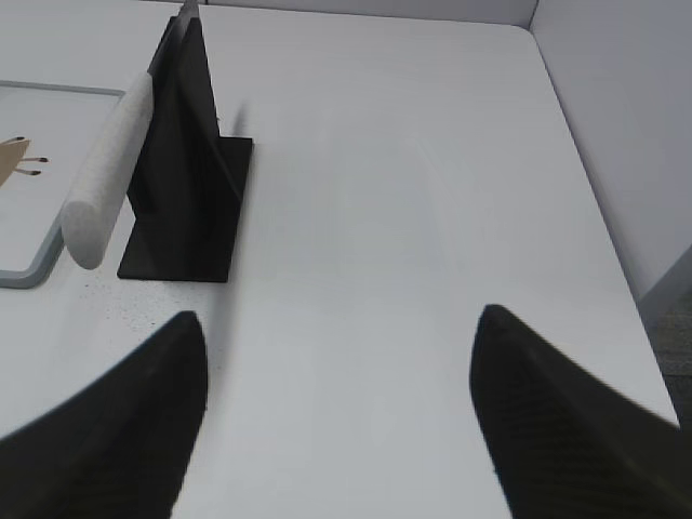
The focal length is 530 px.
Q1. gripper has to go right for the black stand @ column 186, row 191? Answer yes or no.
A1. no

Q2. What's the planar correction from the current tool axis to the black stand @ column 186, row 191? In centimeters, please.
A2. left: 10.6 cm, down: 5.2 cm

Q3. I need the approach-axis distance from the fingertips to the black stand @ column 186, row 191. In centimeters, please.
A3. ~26.2 cm

